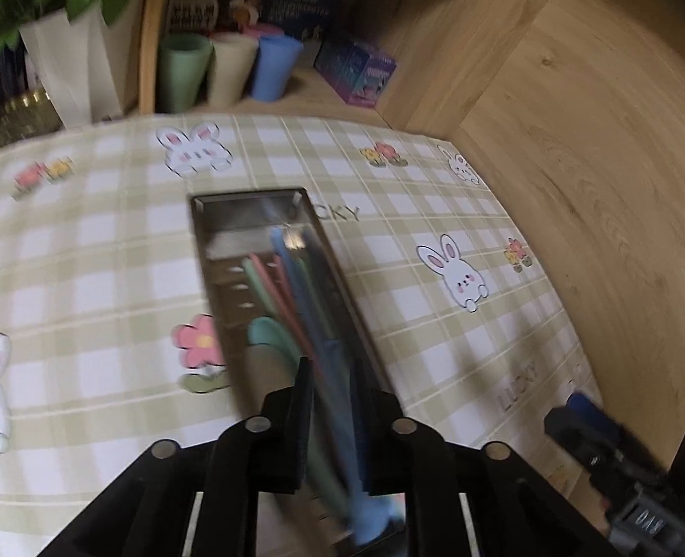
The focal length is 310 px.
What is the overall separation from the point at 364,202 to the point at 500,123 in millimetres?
350

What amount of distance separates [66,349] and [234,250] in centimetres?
15.6

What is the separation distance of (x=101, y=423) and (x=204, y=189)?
217mm

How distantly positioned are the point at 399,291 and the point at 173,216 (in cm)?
21.3

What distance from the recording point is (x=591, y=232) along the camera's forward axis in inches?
14.14

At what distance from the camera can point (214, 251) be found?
0.761 ft

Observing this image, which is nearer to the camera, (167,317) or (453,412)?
(167,317)

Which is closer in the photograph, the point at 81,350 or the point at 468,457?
the point at 468,457

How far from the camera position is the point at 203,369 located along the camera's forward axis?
18.2 cm

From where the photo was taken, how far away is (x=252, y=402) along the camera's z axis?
6.20 inches

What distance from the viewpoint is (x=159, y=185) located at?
244mm

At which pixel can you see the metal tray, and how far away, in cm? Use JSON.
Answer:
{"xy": [250, 201], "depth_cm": 23.0}

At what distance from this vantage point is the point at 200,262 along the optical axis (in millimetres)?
179

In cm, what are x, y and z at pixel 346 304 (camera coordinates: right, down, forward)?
(0.3, 1.7, 20.7)

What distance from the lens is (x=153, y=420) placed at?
0.151m

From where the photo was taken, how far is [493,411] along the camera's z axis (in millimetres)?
252

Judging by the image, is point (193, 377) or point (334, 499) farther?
point (193, 377)

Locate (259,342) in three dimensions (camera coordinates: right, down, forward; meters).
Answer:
(-0.055, 0.042, 0.196)
